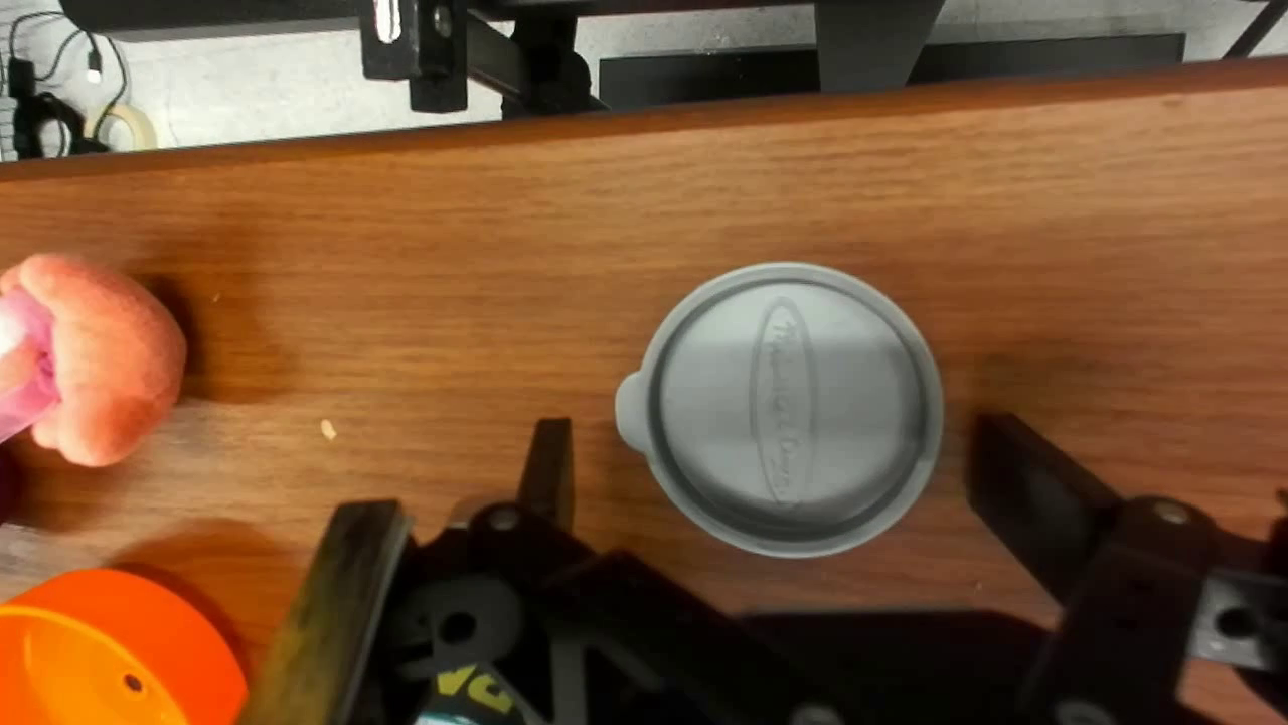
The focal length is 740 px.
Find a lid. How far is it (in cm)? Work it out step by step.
Pixel: (780, 404)
Edge pixels: (664, 323), (917, 495)
Apparent size = √((917 − 664)² + (495 − 323)²) = 306 px
True size ≈ 6.5 cm
Distance from the camera = focal length × true size / apparent size = 740 × 6.5 / 306 = 15.7 cm
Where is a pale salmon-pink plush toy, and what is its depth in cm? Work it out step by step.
Pixel: (114, 355)
Edge pixels: (93, 265), (93, 465)
Apparent size = 465 − 265 = 200 px
True size ≈ 4.9 cm
Distance from the camera = focal length × true size / apparent size = 740 × 4.9 / 200 = 18.1 cm
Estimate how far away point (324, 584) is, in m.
0.099
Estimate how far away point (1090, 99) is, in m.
0.140
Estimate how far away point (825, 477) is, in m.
0.163
